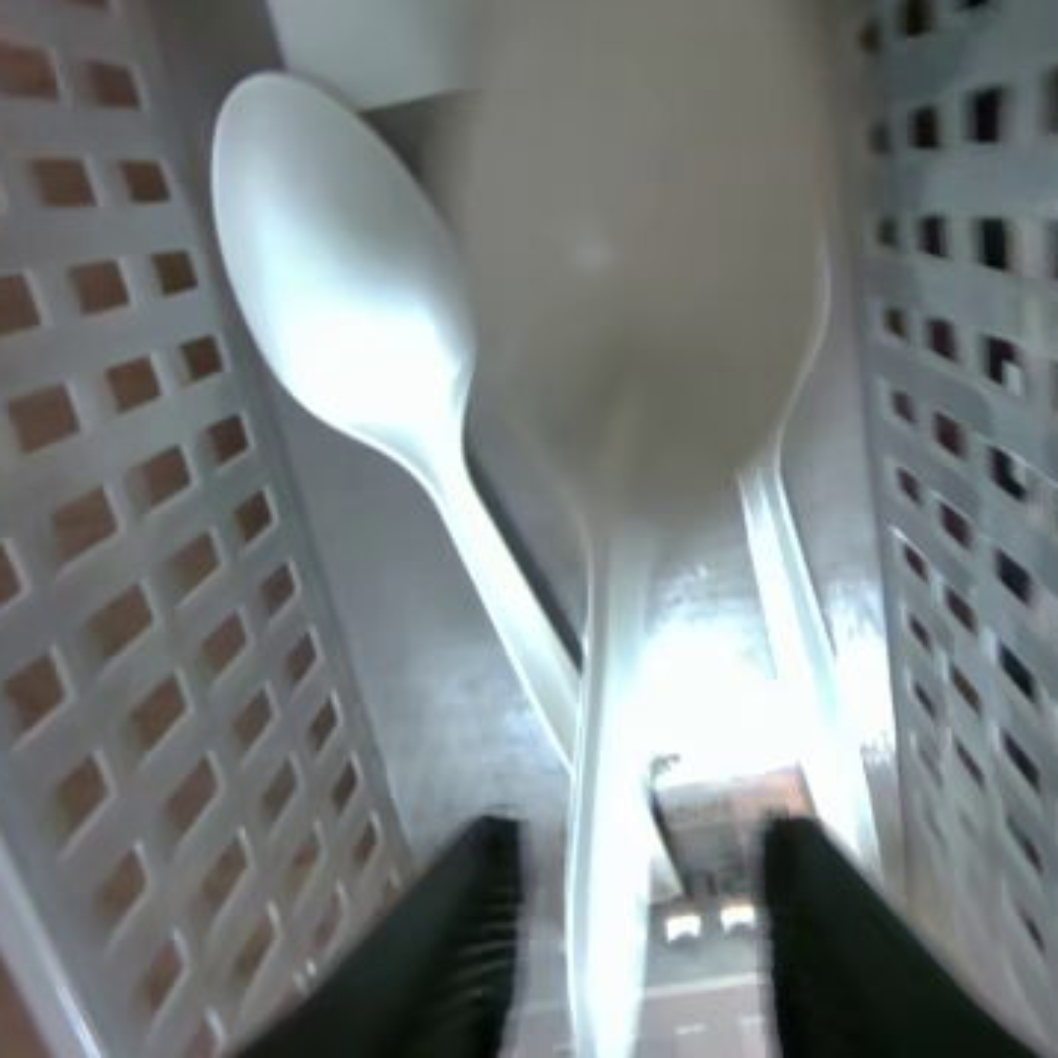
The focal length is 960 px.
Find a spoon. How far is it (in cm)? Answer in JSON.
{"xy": [338, 246], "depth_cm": 16.0}
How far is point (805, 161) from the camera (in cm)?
15.6
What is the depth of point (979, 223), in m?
0.111
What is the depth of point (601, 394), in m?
0.169
